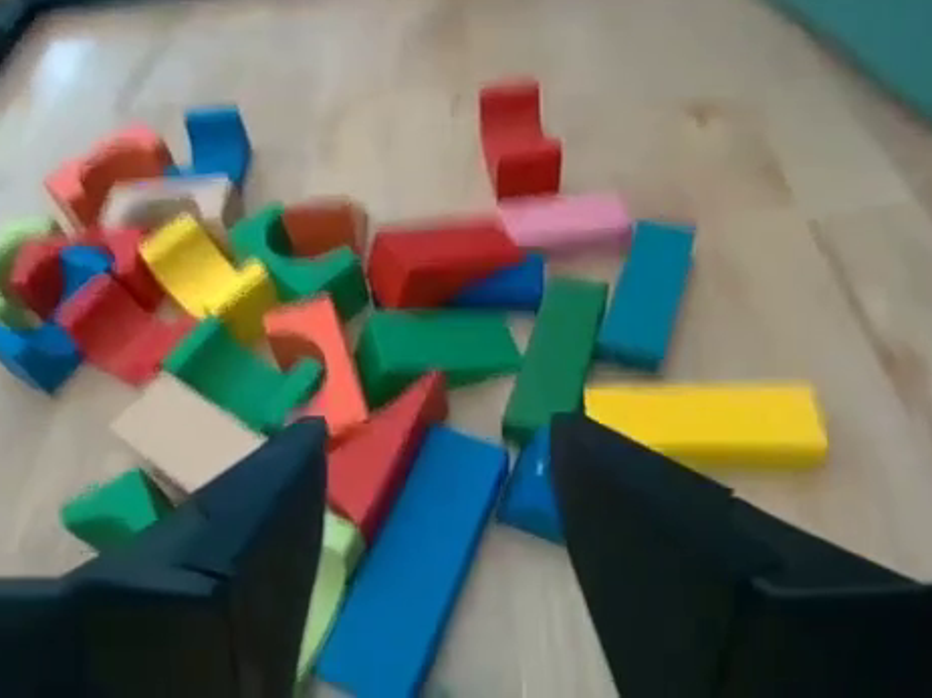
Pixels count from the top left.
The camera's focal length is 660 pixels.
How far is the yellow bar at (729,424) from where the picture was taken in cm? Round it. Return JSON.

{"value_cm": 22}

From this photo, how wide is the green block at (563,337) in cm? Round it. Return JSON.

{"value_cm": 2}

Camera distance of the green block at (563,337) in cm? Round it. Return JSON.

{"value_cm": 25}

